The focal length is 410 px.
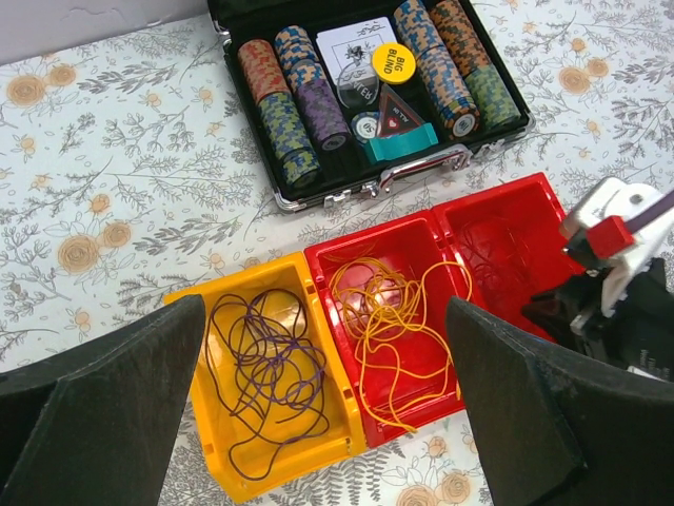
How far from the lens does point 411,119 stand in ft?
1.51

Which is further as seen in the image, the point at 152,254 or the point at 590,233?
the point at 152,254

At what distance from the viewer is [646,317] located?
0.26 m

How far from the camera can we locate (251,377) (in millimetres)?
391

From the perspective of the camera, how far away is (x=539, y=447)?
0.08 metres

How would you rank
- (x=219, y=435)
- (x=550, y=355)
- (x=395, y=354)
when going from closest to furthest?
(x=550, y=355) → (x=219, y=435) → (x=395, y=354)

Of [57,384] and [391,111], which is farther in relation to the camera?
[391,111]

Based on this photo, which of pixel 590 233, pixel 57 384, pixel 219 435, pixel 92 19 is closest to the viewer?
pixel 57 384

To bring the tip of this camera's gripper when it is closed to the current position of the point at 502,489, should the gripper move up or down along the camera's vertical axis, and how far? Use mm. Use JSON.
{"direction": "down", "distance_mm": 40}

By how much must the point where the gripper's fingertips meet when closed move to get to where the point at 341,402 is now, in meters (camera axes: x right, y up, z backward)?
(0.012, -0.098, -0.182)

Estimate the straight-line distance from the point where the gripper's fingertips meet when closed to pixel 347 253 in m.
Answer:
0.23

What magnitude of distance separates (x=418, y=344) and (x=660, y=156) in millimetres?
387

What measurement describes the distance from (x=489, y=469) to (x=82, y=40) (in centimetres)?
57.4

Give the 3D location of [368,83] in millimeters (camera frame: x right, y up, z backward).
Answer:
(44, 193, -459)

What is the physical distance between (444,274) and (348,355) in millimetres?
110

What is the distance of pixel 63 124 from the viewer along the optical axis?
44.5 cm

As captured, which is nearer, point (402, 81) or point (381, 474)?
point (381, 474)

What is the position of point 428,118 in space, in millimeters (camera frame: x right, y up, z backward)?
(111, 154, -461)

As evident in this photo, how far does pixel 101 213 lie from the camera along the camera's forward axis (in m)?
0.42

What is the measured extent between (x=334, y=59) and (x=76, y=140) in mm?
295

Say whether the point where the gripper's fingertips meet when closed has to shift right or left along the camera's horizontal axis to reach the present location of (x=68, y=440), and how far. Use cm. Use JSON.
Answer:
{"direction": "left", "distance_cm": 4.5}

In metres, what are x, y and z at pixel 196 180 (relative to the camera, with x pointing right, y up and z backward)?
(-0.142, 0.081, -0.441)

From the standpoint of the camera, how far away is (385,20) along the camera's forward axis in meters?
0.48

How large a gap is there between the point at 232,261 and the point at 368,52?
0.28 metres

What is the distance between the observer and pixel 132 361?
95mm

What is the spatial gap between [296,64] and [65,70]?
0.26 meters

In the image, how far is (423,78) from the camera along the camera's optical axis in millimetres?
462
